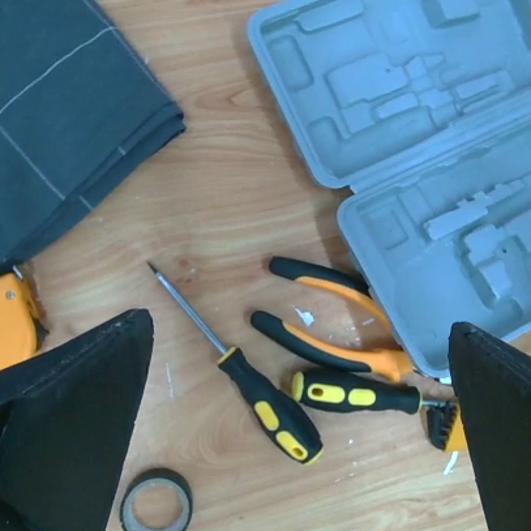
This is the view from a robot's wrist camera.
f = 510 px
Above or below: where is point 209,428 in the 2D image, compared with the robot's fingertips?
Below

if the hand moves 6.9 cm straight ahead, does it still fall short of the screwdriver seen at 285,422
No

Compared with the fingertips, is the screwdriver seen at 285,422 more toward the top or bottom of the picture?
Bottom

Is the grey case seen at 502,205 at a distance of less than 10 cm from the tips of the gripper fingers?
No

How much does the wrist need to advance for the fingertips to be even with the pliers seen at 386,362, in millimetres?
76 mm

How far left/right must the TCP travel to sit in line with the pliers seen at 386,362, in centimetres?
Right by 5.3 cm

